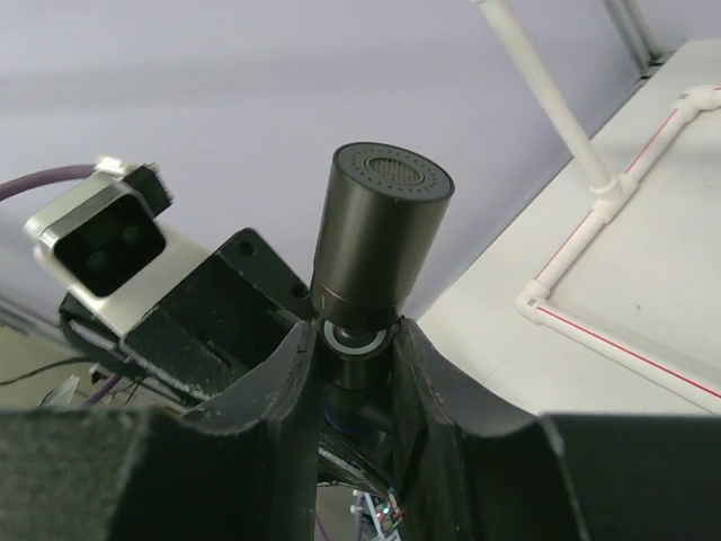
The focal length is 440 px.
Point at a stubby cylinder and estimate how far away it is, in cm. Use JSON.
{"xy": [389, 194], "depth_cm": 9.8}
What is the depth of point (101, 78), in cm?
58.1
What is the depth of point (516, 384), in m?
0.562
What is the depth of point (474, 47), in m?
0.689
